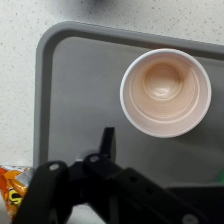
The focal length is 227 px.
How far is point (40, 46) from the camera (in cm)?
33.8
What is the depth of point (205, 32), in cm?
32.6
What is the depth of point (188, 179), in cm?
38.7
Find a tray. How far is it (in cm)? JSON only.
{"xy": [82, 86], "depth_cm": 36.3}
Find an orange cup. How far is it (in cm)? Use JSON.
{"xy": [166, 99], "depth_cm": 34.7}
